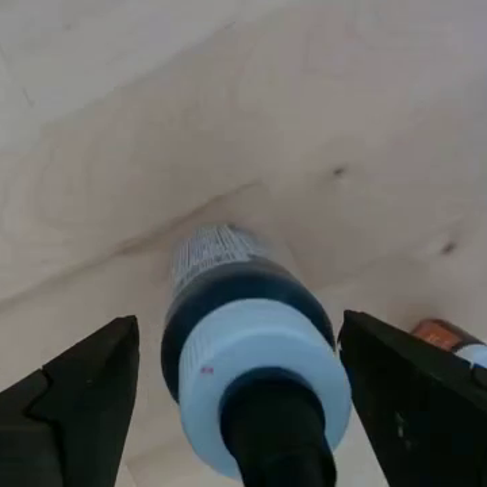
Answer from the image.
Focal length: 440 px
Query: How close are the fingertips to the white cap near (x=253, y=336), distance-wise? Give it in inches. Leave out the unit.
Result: 1.6
